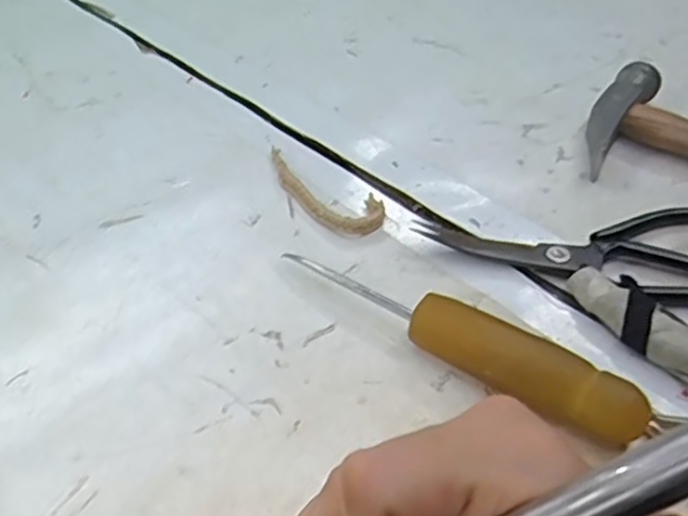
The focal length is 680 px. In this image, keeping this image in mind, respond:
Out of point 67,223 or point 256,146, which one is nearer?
point 67,223

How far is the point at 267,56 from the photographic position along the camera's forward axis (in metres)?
0.504

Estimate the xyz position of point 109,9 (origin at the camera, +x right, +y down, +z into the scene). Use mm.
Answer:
(-194, -205, 561)

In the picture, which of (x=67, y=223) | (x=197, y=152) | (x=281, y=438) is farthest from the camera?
(x=197, y=152)

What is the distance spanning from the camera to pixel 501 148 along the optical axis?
0.428 m

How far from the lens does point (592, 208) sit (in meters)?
0.391

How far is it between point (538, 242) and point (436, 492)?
0.237 m

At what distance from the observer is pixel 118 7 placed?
567mm

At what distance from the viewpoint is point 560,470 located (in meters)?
0.158

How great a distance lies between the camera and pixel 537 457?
0.524 ft

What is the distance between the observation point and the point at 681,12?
1.692 ft

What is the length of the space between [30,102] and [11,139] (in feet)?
0.133

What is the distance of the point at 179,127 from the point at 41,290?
14.7 centimetres

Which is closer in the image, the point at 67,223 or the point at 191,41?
the point at 67,223

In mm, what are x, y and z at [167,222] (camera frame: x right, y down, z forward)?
(-101, -20, 387)

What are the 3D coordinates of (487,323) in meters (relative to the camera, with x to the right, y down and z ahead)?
(0.064, 0.029, 0.307)

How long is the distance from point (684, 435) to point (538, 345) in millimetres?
161

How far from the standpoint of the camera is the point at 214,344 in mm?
327

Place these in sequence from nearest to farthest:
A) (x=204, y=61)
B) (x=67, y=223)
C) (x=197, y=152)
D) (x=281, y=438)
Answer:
(x=281, y=438) < (x=67, y=223) < (x=197, y=152) < (x=204, y=61)

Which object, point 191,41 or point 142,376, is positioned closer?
point 142,376

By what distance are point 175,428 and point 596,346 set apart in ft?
0.656

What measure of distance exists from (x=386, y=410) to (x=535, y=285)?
0.348ft

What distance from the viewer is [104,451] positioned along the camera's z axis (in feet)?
0.954
